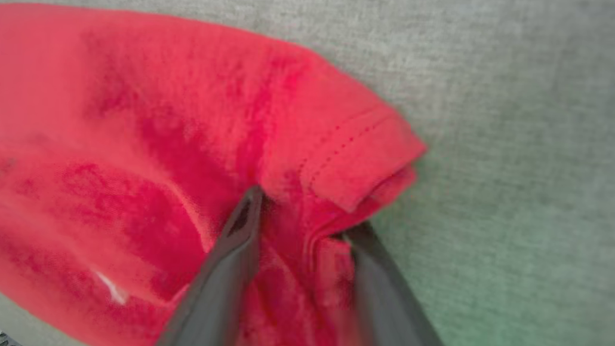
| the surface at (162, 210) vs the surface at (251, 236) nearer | the surface at (251, 236) |
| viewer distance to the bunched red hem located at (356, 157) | 7.9 cm |
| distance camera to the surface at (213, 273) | 7.2 cm |
